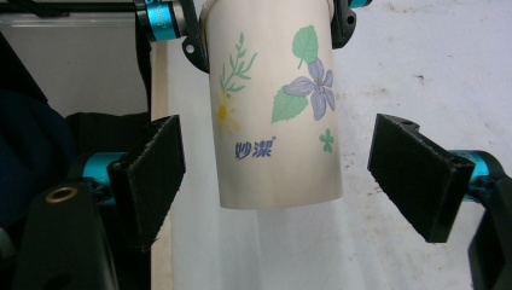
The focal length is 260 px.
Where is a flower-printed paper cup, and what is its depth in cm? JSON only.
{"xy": [267, 35], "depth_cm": 8.6}
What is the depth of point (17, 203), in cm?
21.5
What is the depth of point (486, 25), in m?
0.327
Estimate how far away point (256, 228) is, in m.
0.189
